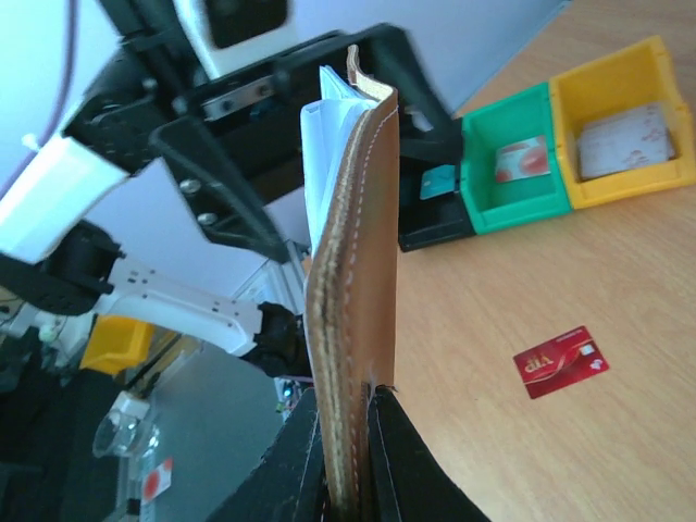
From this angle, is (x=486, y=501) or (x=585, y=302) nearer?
(x=486, y=501)

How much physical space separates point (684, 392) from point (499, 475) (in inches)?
7.47

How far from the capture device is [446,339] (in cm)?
56.0

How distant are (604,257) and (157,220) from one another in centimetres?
71.8

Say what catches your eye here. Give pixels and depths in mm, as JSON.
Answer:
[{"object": "green bin", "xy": [511, 175], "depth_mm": 613}, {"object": "yellow bin", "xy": [614, 124], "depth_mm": 531}]

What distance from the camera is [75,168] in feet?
1.046

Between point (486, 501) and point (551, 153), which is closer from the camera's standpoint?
point (486, 501)

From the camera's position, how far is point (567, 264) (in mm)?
503

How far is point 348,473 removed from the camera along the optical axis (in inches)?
2.65

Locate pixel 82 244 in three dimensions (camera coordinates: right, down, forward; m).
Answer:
(-0.281, -0.015, 0.454)

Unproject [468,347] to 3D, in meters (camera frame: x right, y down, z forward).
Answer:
(0.154, 0.112, 0.535)

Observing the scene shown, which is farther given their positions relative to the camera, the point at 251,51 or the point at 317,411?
the point at 251,51

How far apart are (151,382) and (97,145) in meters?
0.834

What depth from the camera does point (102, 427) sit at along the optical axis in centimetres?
85.4

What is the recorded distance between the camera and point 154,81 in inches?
10.63

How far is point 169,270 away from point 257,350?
0.387 meters

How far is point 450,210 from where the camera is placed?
650mm

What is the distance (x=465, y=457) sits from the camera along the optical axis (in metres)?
0.473
